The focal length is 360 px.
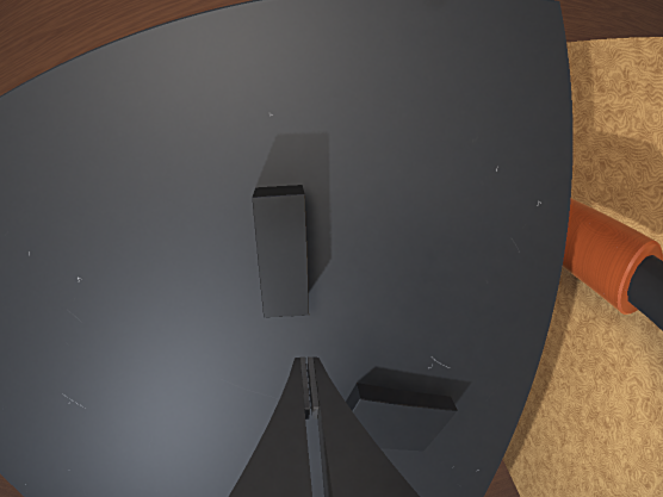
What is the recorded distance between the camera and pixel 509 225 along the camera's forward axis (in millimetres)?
265

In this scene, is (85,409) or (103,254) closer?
(103,254)

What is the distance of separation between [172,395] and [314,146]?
256 millimetres

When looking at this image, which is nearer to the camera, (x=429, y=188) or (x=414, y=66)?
(x=414, y=66)

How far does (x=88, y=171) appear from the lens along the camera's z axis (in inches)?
8.10

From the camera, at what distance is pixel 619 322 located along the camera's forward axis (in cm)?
45.4

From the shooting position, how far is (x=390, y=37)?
0.202m

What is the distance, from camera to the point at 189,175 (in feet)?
0.720

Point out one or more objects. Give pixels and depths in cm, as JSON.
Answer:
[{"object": "block", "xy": [282, 249], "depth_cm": 21.9}]

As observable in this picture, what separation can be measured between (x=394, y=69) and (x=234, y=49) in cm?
10.3

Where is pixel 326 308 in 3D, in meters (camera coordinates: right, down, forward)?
(-0.004, 0.046, 0.271)

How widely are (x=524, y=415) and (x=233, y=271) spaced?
885 millimetres

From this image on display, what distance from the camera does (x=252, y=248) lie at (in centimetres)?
24.5

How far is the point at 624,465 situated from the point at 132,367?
2.513ft

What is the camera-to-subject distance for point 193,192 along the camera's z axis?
224mm

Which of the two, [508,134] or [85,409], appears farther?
[85,409]

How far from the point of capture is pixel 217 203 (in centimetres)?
22.9

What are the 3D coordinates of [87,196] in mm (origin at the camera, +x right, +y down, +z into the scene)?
(-175, -40, 212)
